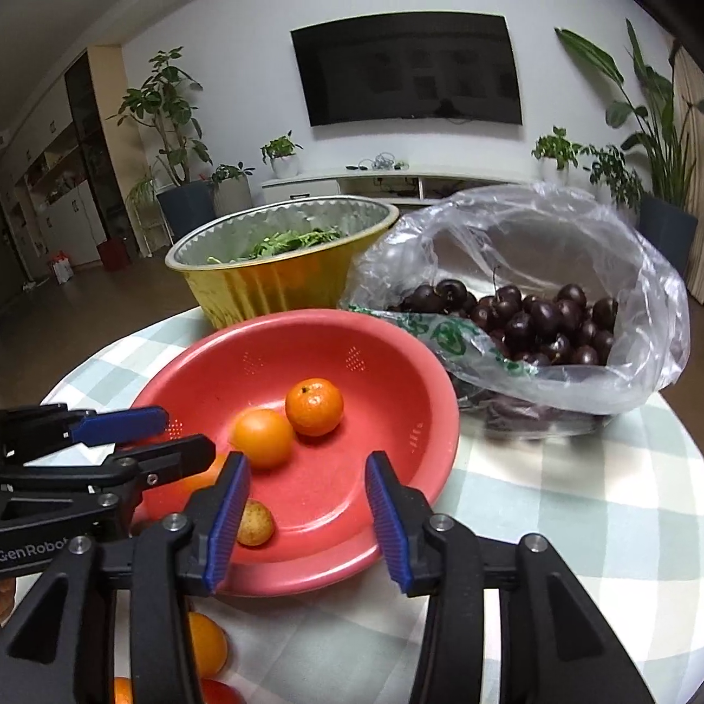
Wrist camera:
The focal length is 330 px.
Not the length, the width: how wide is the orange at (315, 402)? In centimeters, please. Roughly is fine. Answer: Roughly 4 cm
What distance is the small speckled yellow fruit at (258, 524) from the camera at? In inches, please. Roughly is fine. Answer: Roughly 6 in
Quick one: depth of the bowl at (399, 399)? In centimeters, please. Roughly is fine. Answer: Roughly 20 cm
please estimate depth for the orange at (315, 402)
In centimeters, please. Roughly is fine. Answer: Roughly 21 cm
